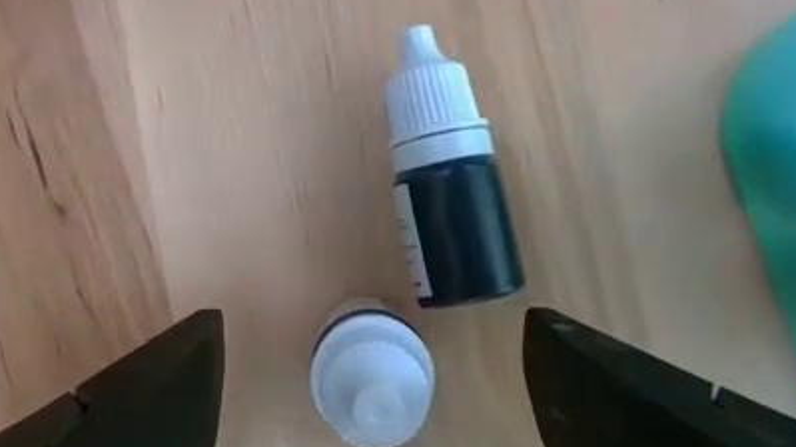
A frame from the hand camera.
Does the dark bottle @ (455, 204) appear on the left or right relative to the tool tip?

Right.

How much do I need to move up or down, in my own frame, to center the gripper on the dark bottle @ (455, 204)? Round it.

Up: 0.02 m.

